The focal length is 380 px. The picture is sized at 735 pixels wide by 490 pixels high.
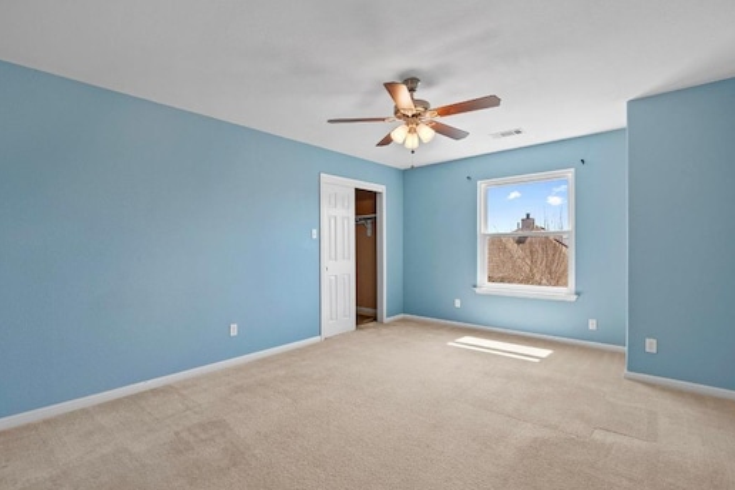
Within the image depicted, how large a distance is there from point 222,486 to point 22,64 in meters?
3.13

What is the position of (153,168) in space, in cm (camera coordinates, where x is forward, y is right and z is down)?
(337, -190, -68)

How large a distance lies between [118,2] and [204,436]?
2608 millimetres

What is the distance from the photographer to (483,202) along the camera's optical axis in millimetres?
5515

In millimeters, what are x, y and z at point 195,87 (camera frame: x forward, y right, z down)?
(3108, -1403, -1284)

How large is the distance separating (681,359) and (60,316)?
503 centimetres

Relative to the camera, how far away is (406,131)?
3179 mm

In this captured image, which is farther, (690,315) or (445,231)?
(445,231)

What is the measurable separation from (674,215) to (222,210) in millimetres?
4146

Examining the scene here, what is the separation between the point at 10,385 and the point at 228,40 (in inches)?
109

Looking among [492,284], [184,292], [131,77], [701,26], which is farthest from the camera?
[492,284]

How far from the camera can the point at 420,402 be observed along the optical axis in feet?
9.91

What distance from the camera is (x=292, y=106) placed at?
3.51m

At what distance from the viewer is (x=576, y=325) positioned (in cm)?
472

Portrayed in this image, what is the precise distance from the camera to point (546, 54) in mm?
2644

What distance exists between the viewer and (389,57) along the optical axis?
2.63 metres

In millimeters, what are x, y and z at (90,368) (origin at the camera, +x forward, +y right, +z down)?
(2970, -2181, 969)

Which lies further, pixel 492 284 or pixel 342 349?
pixel 492 284

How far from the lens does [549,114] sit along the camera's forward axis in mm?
3853

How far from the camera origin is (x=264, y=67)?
2777 mm

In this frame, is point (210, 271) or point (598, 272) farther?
point (598, 272)

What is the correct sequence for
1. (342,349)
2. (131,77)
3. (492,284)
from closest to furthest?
(131,77)
(342,349)
(492,284)

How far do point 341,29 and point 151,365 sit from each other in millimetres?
3096
